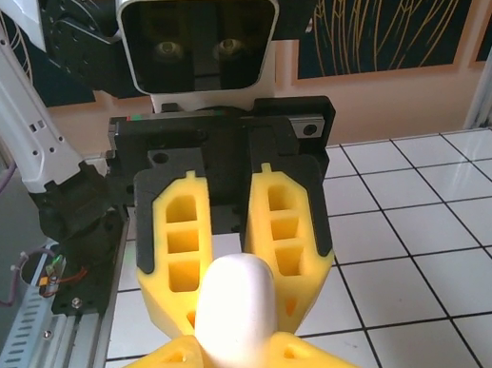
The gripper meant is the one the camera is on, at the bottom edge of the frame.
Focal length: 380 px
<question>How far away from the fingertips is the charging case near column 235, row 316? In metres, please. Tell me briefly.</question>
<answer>My estimate: 0.014 meters.</answer>
